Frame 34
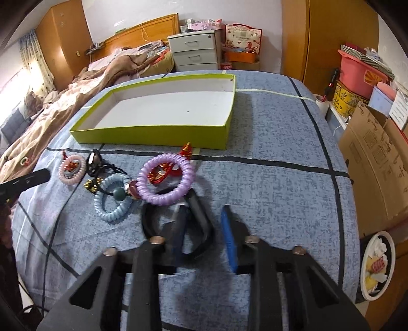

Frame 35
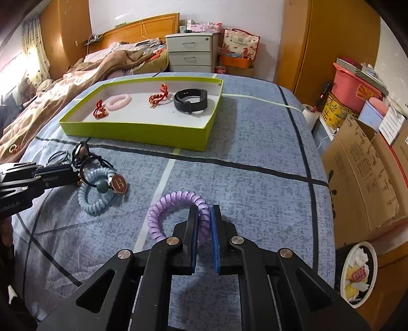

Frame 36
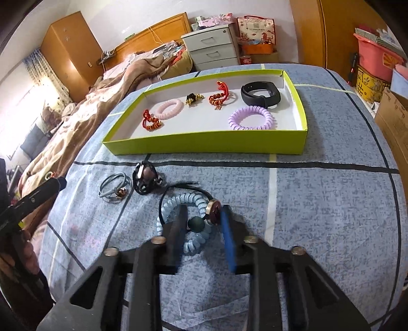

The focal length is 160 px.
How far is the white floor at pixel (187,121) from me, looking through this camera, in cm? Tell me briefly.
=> Approximately 21.9 cm.
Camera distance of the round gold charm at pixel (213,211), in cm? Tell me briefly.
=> Maybe 11.8 cm.
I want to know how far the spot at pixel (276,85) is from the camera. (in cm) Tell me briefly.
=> 20.8 cm.
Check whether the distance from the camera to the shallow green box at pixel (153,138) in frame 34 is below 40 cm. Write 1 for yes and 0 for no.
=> 1
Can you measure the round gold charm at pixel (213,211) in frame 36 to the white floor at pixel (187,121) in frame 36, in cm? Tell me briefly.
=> Approximately 14.8 cm.
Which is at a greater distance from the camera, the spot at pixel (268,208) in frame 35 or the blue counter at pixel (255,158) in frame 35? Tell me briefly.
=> The farther one is the blue counter at pixel (255,158) in frame 35.
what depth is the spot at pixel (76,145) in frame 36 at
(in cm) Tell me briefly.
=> I'd estimate 52.5 cm.
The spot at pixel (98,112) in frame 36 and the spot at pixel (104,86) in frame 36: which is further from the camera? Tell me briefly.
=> The spot at pixel (104,86) in frame 36 sits farther back.
